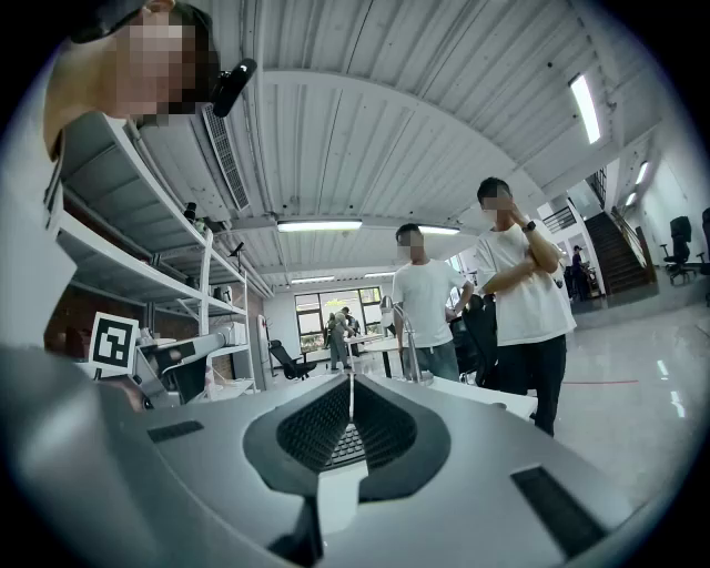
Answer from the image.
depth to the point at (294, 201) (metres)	2.19
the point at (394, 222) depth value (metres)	2.98
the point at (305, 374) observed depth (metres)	2.92
